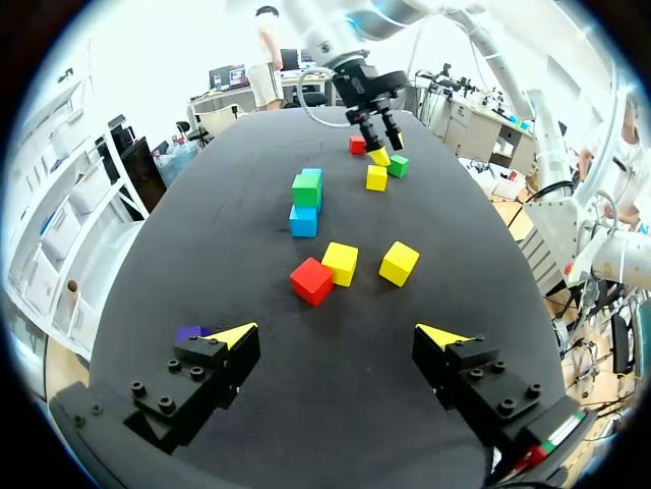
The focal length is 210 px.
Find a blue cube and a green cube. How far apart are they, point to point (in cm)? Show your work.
Blue cube: pixel (303, 221), depth ≈ 24.9 cm
Green cube: pixel (306, 188), depth ≈ 23.9 cm
Difference in the image plane ≈ 3.7 cm
Depth difference = 24.9 − 23.9 = 1.0 cm
Straight-line distance = √(difference in the image plane² + depth difference²) = √(3.7² + 1.0²) = 3.8 cm
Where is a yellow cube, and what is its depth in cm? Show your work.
Position in the image: (401, 259)
Opposite edges: (388, 280), (407, 247)
Span in pixels = √((407 − 388)² + (280 − 247)²) = 38 px
Actual span ≈ 4.1 cm
Distance = focal length × actual span ÷ span in pixels = 210 × 4.1 ÷ 38 = 22.7 cm
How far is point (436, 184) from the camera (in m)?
0.360
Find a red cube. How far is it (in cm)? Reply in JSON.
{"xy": [312, 284], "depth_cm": 19.2}
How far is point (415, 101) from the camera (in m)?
2.168
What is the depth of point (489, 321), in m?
0.192
